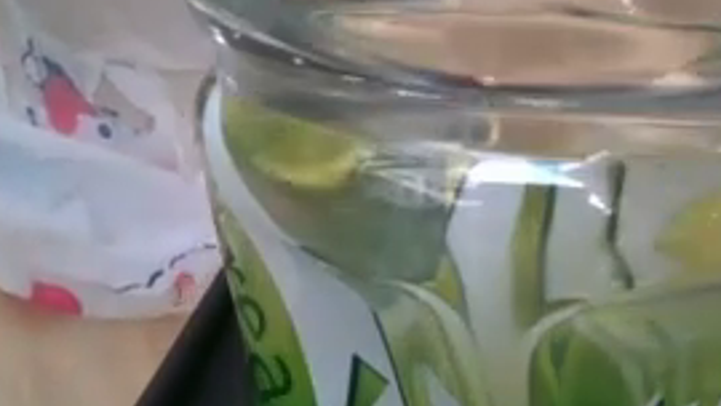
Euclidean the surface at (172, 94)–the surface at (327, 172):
42.0 centimeters
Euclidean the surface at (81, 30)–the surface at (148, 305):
17.7 centimeters
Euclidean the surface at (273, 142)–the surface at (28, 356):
24.5 centimeters
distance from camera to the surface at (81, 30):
44.6 centimeters
